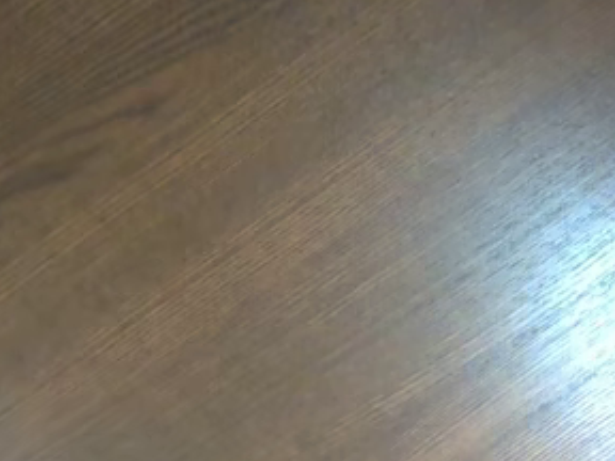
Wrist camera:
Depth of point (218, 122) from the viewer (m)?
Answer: It's about 0.317 m away.
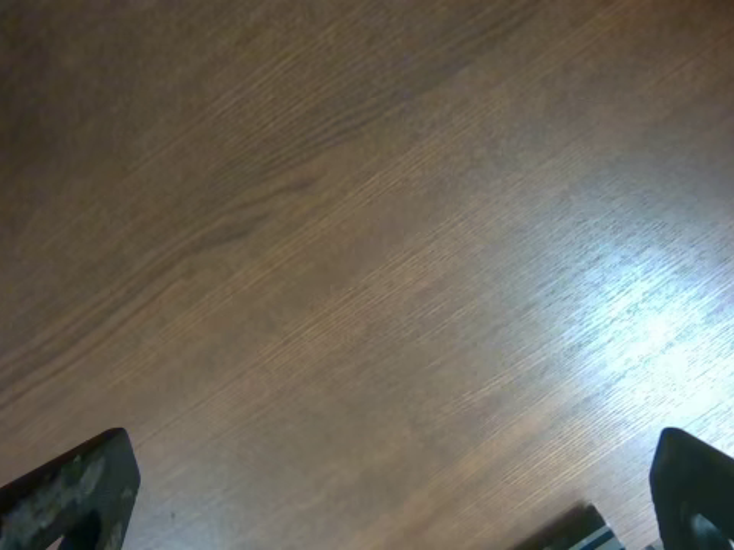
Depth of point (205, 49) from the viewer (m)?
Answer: It's about 0.301 m away.
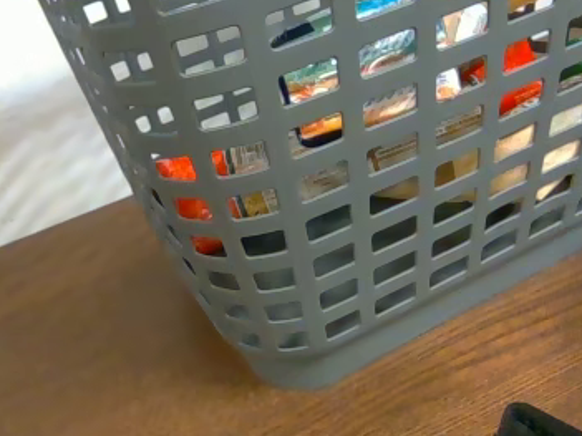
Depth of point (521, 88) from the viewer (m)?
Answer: It's about 0.288 m away.
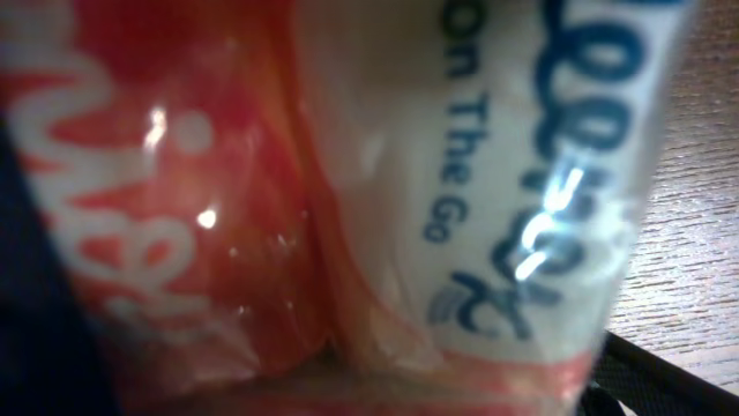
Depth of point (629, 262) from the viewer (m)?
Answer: It's about 0.097 m away.
